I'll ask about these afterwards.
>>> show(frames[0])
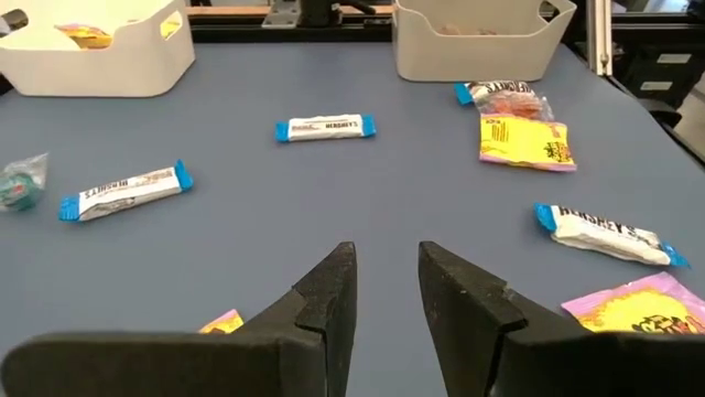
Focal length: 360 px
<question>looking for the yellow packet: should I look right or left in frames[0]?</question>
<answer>right</answer>
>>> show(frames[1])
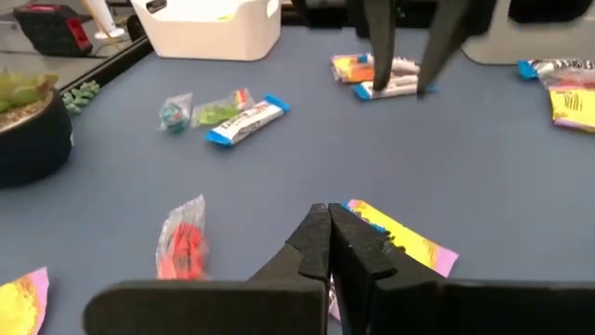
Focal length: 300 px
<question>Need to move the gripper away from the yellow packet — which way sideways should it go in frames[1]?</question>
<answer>left</answer>
